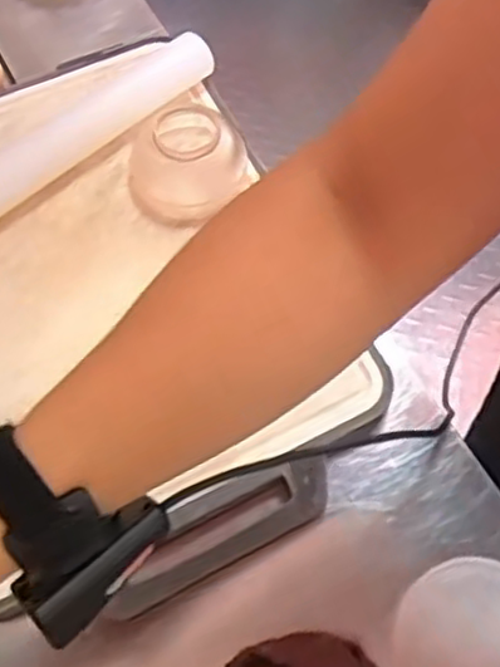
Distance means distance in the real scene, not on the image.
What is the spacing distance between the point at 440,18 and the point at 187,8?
1.713m

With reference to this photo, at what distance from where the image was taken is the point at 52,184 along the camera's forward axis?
0.600m

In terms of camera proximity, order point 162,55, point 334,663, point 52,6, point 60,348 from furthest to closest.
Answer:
1. point 52,6
2. point 162,55
3. point 60,348
4. point 334,663

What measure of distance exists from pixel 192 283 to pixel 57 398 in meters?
0.073

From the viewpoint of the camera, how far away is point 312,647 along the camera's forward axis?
45.6 centimetres

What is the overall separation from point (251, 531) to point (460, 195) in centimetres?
28.8

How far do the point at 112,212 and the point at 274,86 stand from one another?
116.7 cm

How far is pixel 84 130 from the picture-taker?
607 mm

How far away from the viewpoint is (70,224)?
59.3cm

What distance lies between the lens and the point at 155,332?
32.3 cm

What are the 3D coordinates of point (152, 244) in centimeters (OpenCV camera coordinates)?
(-7.2, -6.7, 58.5)

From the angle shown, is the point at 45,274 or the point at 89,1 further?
the point at 89,1

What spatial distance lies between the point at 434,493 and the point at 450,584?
0.181 ft

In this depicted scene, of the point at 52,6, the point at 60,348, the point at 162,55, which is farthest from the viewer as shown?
the point at 52,6

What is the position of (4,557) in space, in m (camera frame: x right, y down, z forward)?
(-0.093, 0.083, 0.316)

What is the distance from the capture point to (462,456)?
1.784ft

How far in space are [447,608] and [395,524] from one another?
57 mm

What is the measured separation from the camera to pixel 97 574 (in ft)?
1.191

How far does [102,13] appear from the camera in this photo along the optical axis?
713 millimetres

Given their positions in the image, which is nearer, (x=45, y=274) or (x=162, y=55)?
(x=45, y=274)

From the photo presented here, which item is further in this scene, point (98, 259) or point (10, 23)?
point (10, 23)

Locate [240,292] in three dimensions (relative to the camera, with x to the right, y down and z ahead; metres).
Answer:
(-0.004, -0.017, 0.312)

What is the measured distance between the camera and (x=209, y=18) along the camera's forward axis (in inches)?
72.81
